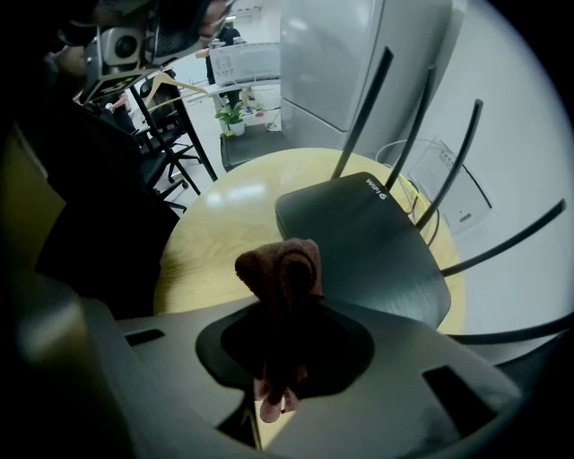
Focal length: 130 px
Need depth of the router at (359, 238) from the camera. I need it in centimeters.
About 14.8 centimeters from the camera.
Give me the range from the camera to the table at (225, 216). I need it in centimeters.
Estimated at 20.9 centimeters.
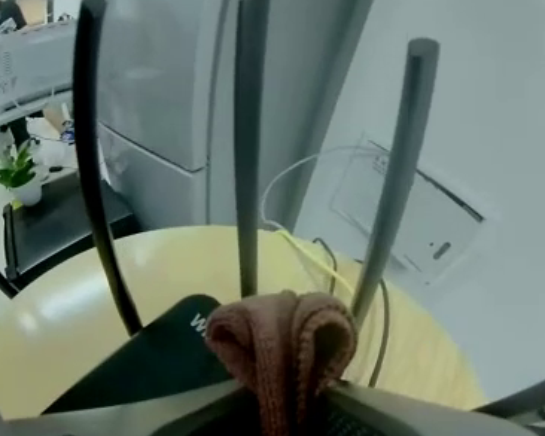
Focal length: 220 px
Need depth of the reddish-brown cloth at (282, 337) from the camera. I need it in centimeters.
About 7.5 centimeters from the camera.
Give me the range from the camera to the spot at pixel (160, 287). I need it in centimeters.
Estimated at 21.5 centimeters.
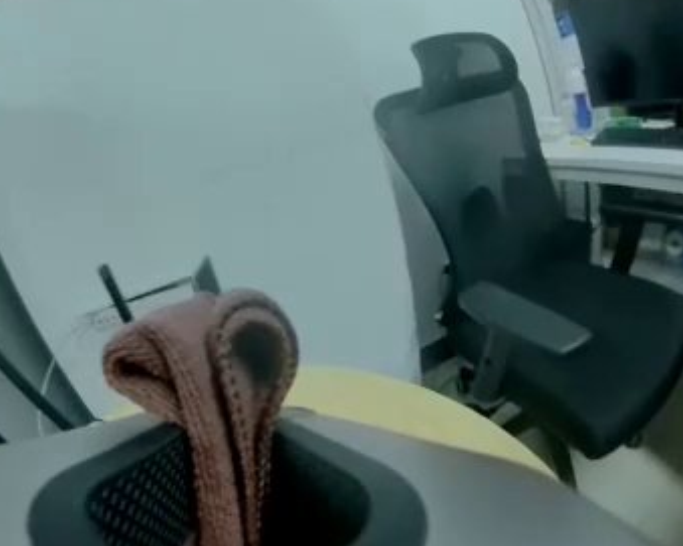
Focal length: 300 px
Need depth of the spot at pixel (331, 343) from the camera. I need it in centimeters.
About 77.4 centimeters from the camera.
Give me the range from the camera to the reddish-brown ribbed cloth at (206, 428). I need it in centimeters.
Estimated at 7.3 centimeters.
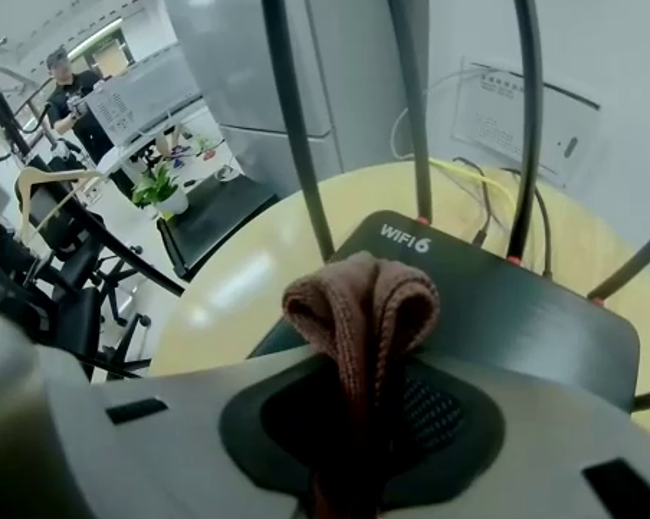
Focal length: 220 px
Need depth of the spot at pixel (327, 324) from the camera. I need it in centimeters.
About 9.3 centimeters from the camera.
Give me the range from the camera to the folded brown cloth at (363, 309). I need it in centimeters.
Estimated at 8.8 centimeters.
